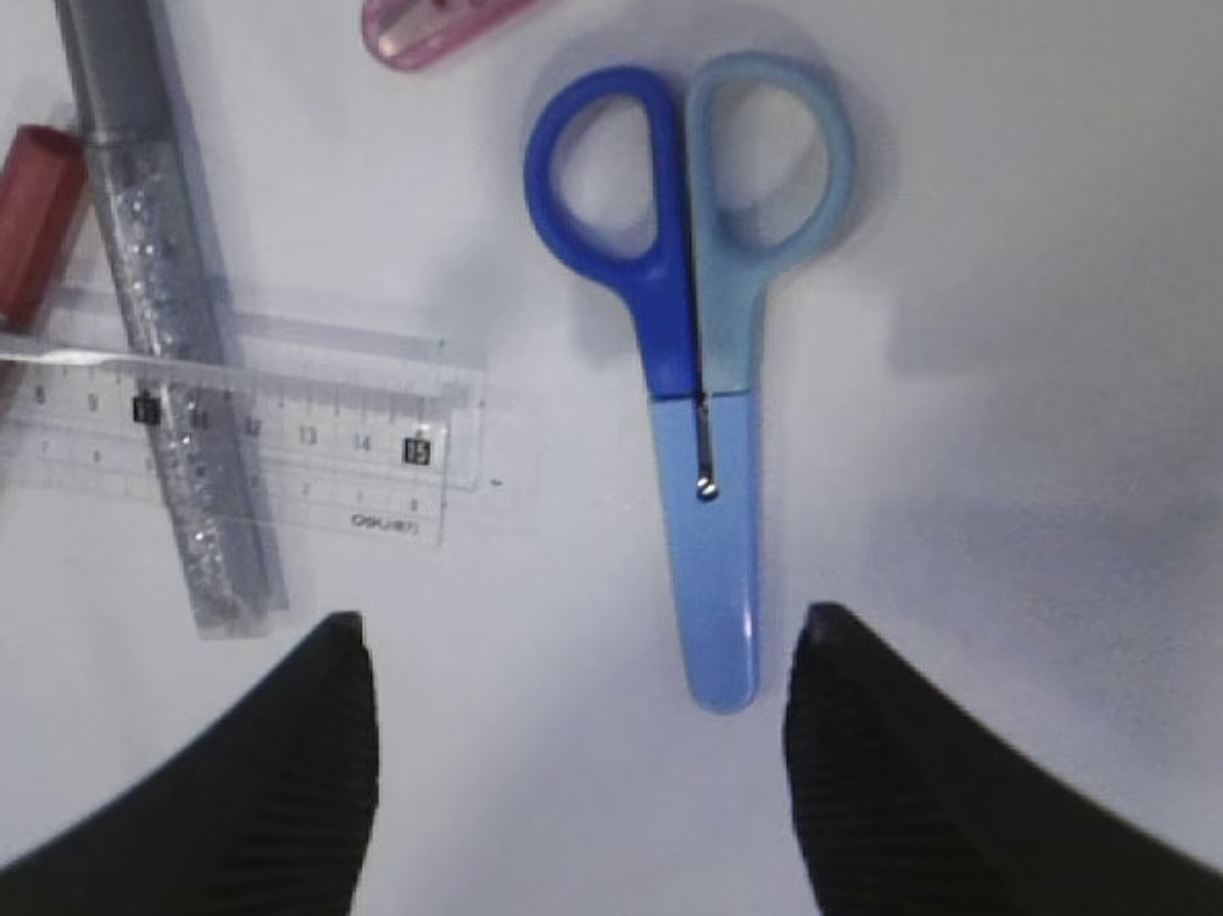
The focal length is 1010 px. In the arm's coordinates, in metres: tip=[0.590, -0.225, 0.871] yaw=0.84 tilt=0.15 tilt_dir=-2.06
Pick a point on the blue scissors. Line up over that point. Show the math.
Blue scissors: pixel (699, 363)
Going straight down, the gripper lands at: (625, 388)
Offset right in the picture ≈ 0.013 m
Offset up in the picture ≈ 0.008 m
Picture right, in the arm's axes = (cos(yaw), sin(yaw)) = (cos(0.84), sin(0.84)) = (0.667, 0.745)
Picture up, in the arm's axes = (-sin(yaw), cos(yaw)) = (-0.745, 0.667)
Move = offset right · picture right + offset up · picture up = 0.013 · (0.667, 0.745) + 0.008 · (-0.745, 0.667) = (0.003, 0.015) m
Goal = tip + move = (0.590, -0.225) + (0.003, 0.015) = (0.593, -0.210) m
Distance to move = √(0.003² + 0.015²) = 0.015 m
Lined up to begin with (within 0.02 m)? 0.015 < 0.02, so yes
